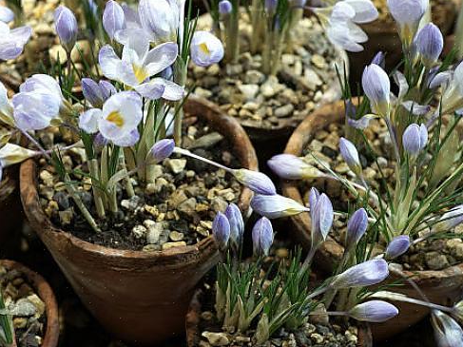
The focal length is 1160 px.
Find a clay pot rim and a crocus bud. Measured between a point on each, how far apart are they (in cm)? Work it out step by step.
Clay pot rim: pixel (139, 255), depth ≈ 66.2 cm
Crocus bud: pixel (408, 4), depth ≈ 64.6 cm
Offset in the image plane ≈ 20.7 cm
Depth offset = 66.2 - 64.6 = 1.6 cm
Straight-line distance = √(offset in the image plane² + depth offset²) = √(20.7² + 1.6²) = 20.8 cm
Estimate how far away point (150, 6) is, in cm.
61.9
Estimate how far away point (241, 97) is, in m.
0.797
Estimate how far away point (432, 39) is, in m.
0.639
